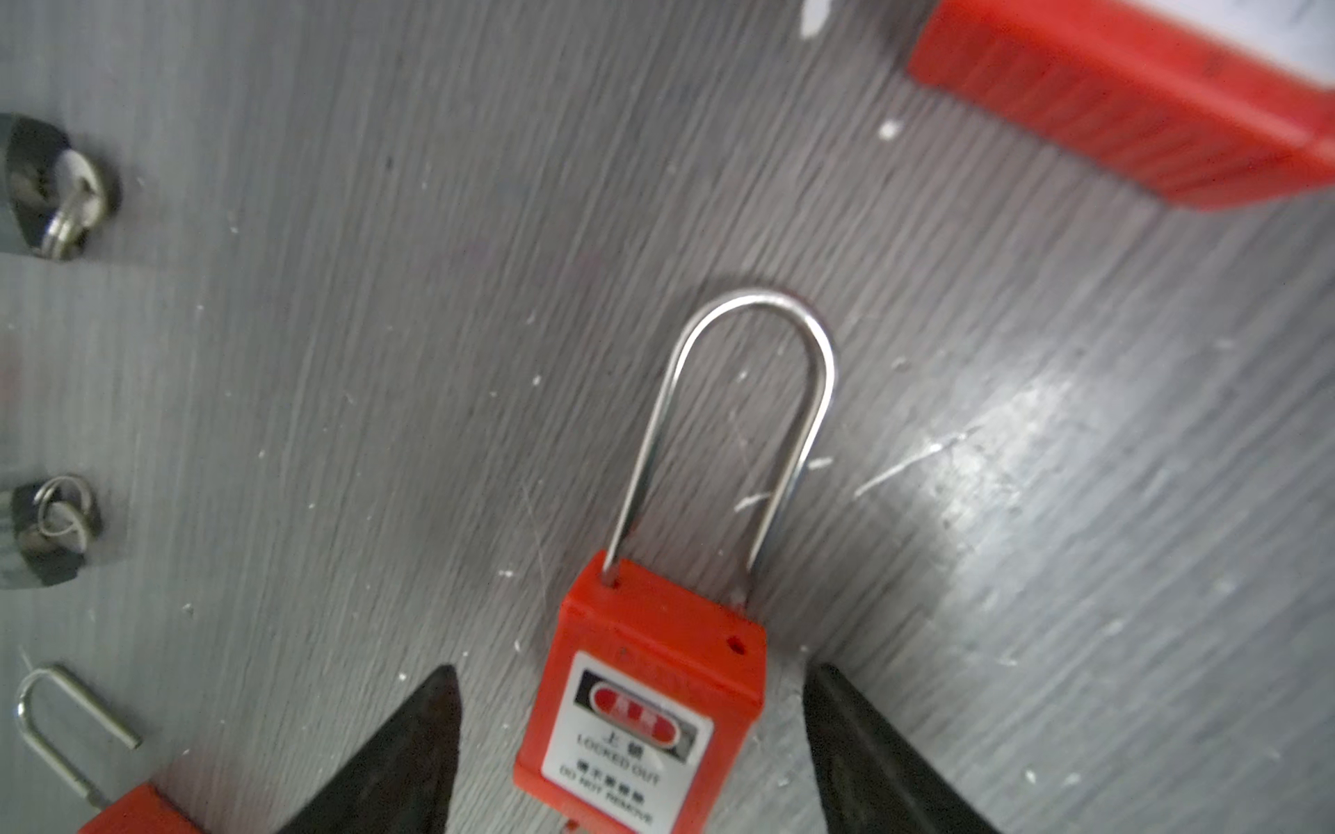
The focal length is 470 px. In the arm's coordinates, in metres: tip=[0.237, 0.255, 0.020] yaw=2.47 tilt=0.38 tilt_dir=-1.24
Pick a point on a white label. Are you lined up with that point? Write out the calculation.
White label: pixel (628, 742)
Where the gripper would land: (631, 688)
Gap right in the picture ~ 0.002 m
Gap up in the picture ~ -0.005 m
Picture right, in the arm's axes = (cos(yaw), sin(yaw)) = (cos(2.47), sin(2.47)) = (-0.783, 0.622)
Picture up, in the arm's axes = (-sin(yaw), cos(yaw)) = (-0.622, -0.783)
Move = gap right * picture right + gap up * picture up = 0.002 * (-0.783, 0.622) + (-0.005) * (-0.622, -0.783) = (0.002, 0.005) m
New position = tip + move = (0.237, 0.255) + (0.002, 0.005) = (0.239, 0.260) m
Length of the move = sqrt(0.002**2 + 0.005**2) = 0.005 m
Lined up (within 0.02 m)? 0.005 < 0.02, so yes
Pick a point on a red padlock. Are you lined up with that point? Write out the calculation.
Red padlock: pixel (651, 693)
Where the gripper would land: (631, 688)
Gap right in the picture ~ 0.006 m
Gap up in the picture ~ 0.006 m
Picture right, in the arm's axes = (cos(yaw), sin(yaw)) = (cos(2.47), sin(2.47)) = (-0.783, 0.622)
Picture up, in the arm's axes = (-sin(yaw), cos(yaw)) = (-0.622, -0.783)
Move = gap right * picture right + gap up * picture up = 0.006 * (-0.783, 0.622) + 0.006 * (-0.622, -0.783) = (-0.008, -0.001) m
New position = tip + move = (0.237, 0.255) + (-0.008, -0.001) = (0.229, 0.254) m
Length of the move = sqrt((-0.008)**2 + (-0.001)**2) = 0.008 m
Lined up (within 0.02 m)? 0.008 < 0.02, so yes
